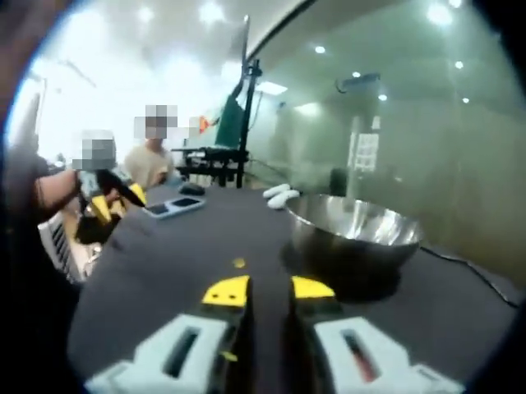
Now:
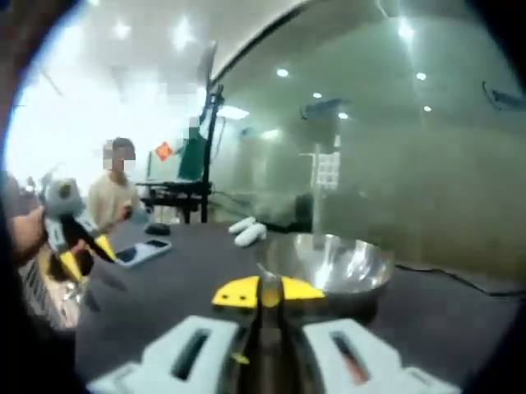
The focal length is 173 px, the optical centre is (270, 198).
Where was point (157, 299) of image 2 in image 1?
[182, 246]
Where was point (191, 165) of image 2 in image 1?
[228, 133]
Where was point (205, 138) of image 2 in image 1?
[243, 108]
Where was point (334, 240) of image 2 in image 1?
[363, 206]
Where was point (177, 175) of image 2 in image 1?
[214, 142]
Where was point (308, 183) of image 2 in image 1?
[344, 159]
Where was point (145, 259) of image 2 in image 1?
[175, 213]
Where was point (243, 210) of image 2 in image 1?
[279, 181]
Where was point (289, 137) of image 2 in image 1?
[326, 111]
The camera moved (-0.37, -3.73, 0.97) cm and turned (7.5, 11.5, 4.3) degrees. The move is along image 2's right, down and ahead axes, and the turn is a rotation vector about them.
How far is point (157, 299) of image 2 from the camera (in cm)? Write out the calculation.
Match in image 1: (182, 246)
Lens distortion: too large to triangulate
Estimated depth ≈ 18.8 cm
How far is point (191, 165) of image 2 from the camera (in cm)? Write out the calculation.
Match in image 1: (228, 133)
Lens distortion: too large to triangulate
Estimated depth ≈ 76.8 cm
